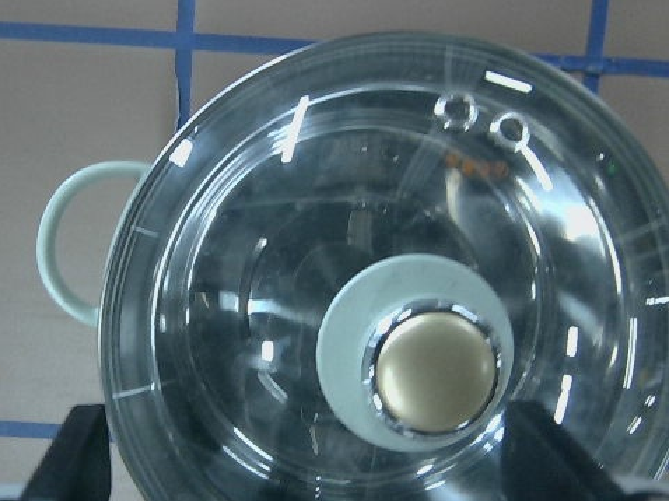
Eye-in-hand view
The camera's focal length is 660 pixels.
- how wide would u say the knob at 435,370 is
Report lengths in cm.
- about 3.8cm
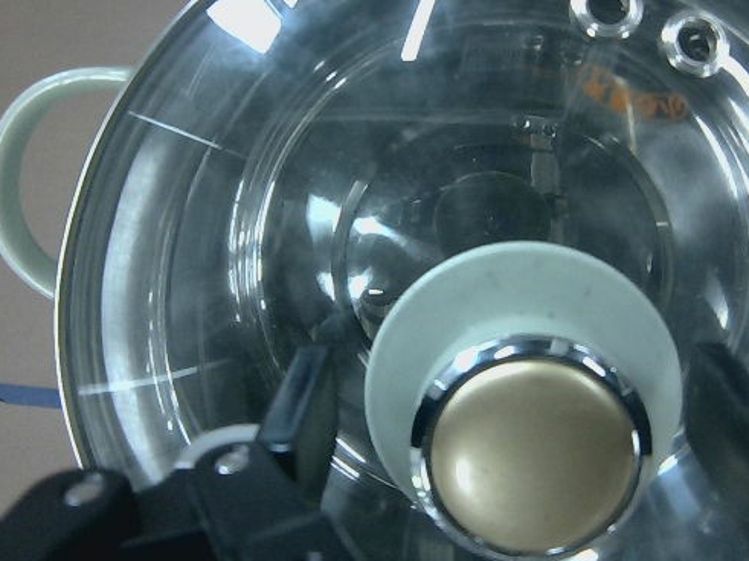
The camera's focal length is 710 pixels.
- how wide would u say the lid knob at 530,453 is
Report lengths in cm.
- about 3.8cm
